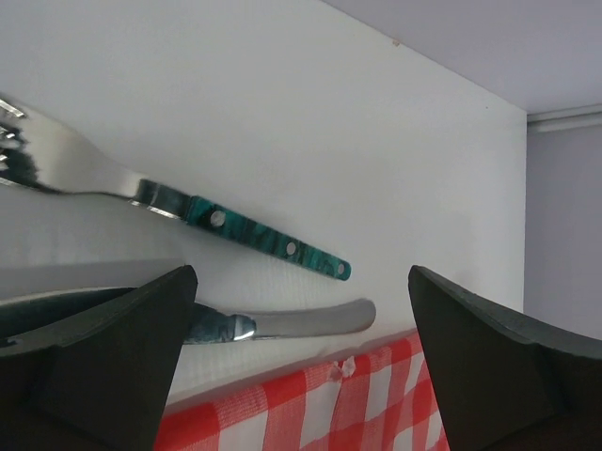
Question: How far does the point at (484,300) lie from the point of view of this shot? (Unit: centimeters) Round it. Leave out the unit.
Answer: 10

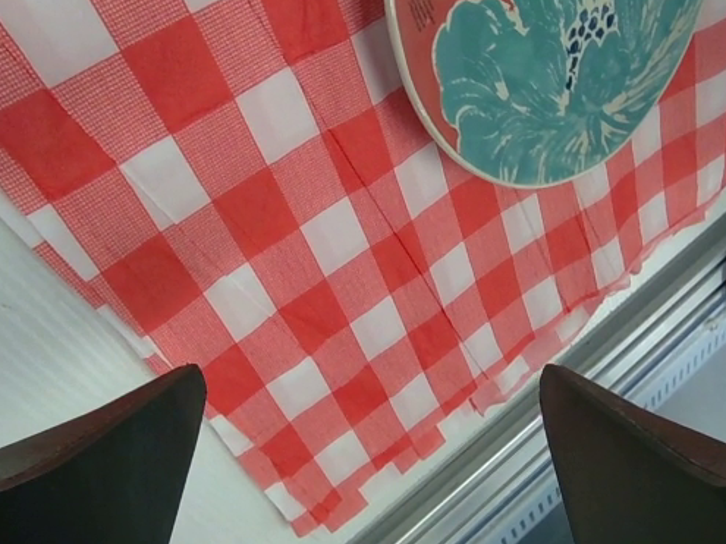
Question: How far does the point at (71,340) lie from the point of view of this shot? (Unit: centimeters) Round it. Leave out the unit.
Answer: 24

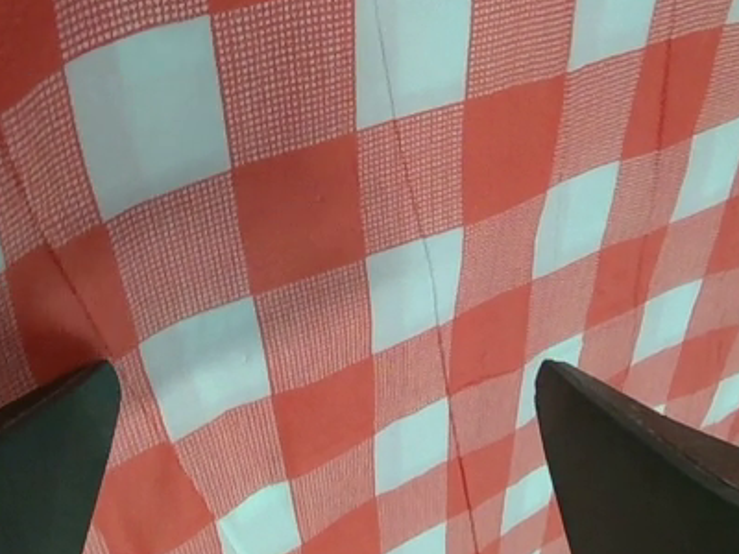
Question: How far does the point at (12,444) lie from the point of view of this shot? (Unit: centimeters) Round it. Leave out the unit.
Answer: 10

